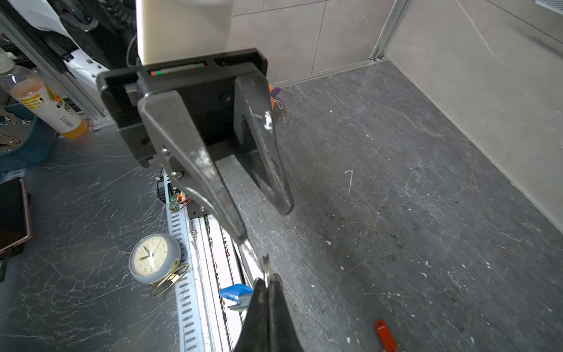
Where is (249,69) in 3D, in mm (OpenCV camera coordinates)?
(-12, -65, 129)

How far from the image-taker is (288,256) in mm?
422

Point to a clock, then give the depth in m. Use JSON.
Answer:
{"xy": [152, 259], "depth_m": 0.373}

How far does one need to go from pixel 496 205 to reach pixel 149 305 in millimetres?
804

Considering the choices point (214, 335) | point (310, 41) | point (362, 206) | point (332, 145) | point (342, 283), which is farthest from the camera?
point (310, 41)

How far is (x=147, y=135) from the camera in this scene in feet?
0.40

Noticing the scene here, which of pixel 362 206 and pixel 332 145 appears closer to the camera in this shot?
pixel 362 206

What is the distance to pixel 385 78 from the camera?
0.69 m

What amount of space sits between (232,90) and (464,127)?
2.517ft

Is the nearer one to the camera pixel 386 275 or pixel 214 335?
pixel 214 335

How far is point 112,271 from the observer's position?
1.323ft

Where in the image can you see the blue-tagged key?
(236, 294)

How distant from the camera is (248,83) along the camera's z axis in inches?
4.76

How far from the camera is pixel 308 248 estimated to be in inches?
16.92

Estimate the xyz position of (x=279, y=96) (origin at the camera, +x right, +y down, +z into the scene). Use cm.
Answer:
(3.2, -24.3, 64.7)

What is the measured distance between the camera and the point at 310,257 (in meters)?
0.42

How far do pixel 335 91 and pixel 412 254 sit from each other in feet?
1.62

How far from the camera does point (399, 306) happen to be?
0.38 meters

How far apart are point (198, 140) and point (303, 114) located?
0.55 metres
